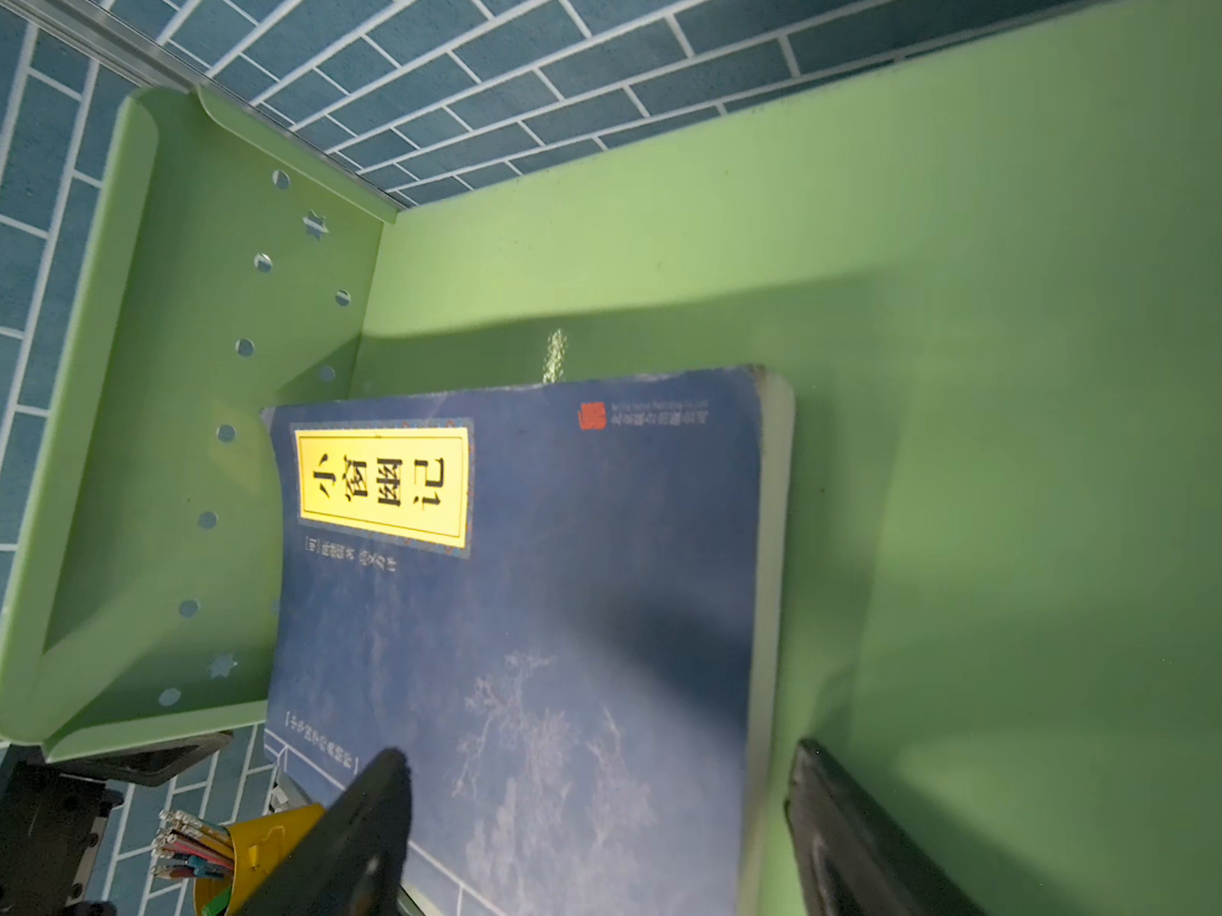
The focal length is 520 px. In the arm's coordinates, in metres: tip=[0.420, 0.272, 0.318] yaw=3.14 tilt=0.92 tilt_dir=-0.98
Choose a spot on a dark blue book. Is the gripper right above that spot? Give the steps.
Dark blue book: pixel (534, 541)
Going straight down, the gripper lands at: (623, 758)
Offset right in the image ≈ -0.021 m
Offset up in the image ≈ 0.042 m
Image right, in the arm's axes = (cos(yaw), sin(yaw)) = (cos(3.14), sin(3.14)) = (-1.000, 0.002)
Image up, in the arm's axes = (-sin(yaw), cos(yaw)) = (-0.002, -1.000)
Move = offset right × image right + offset up × image up = -0.021 × (-1.000, 0.002) + 0.042 × (-0.002, -1.000) = (0.021, -0.042) m
New position = tip + move = (0.420, 0.272) + (0.021, -0.042) = (0.441, 0.230) m
Length of the move = √(0.021² + (-0.042)²) = 0.047 m
Lined up (within 0.02 m)? 0.047 ≥ 0.02, so no
